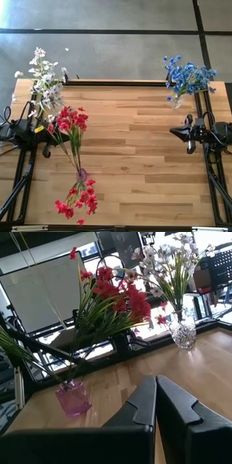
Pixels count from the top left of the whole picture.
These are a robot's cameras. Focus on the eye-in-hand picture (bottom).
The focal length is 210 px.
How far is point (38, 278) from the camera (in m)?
3.05
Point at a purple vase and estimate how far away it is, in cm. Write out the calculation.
Location: (73, 397)
Edges: (66, 382), (81, 414)
Size in pixels = √((81 - 66)² + (414 - 382)²) = 35 px
Real size ≈ 8.4 cm
Depth = focal length · real size / size in pixels = 210 · 8.4 / 35 = 50.4 cm
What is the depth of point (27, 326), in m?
3.15
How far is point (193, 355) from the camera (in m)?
0.62
